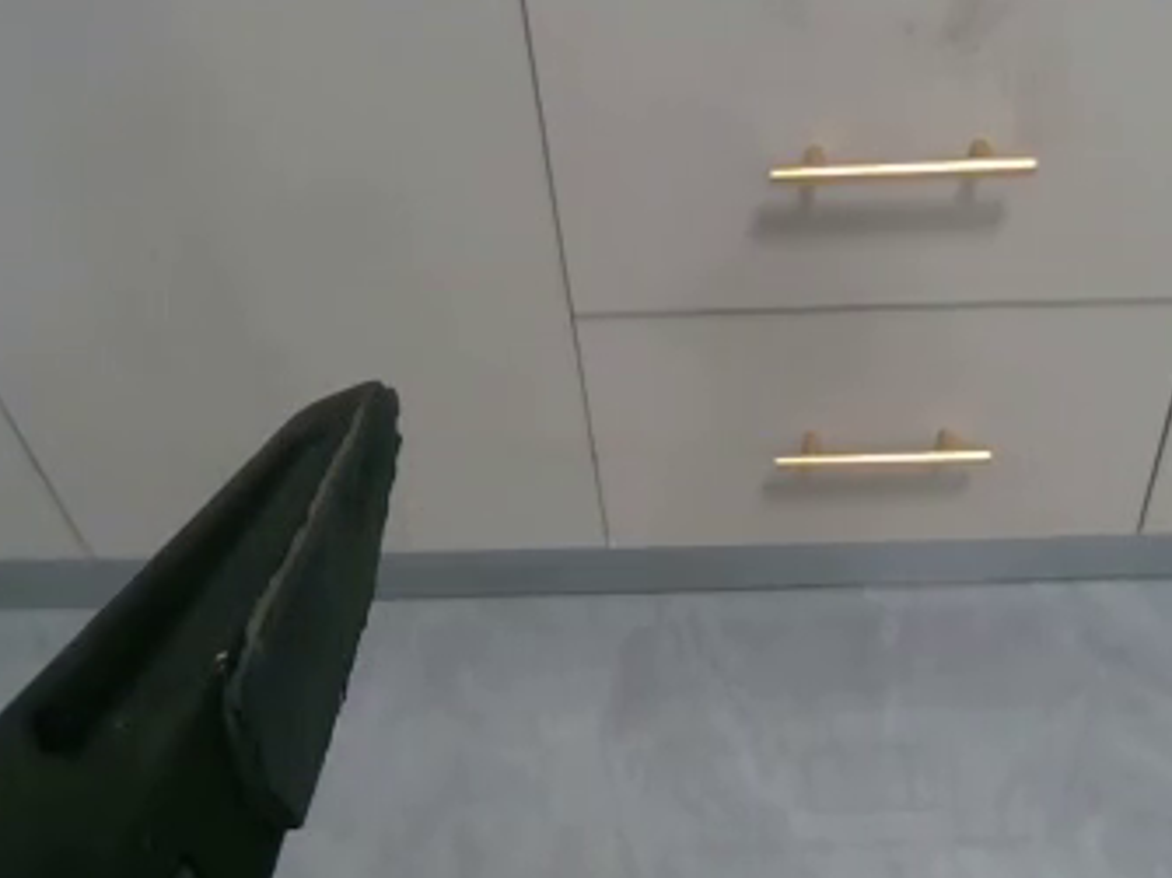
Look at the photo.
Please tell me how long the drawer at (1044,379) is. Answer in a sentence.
That's around 391mm.
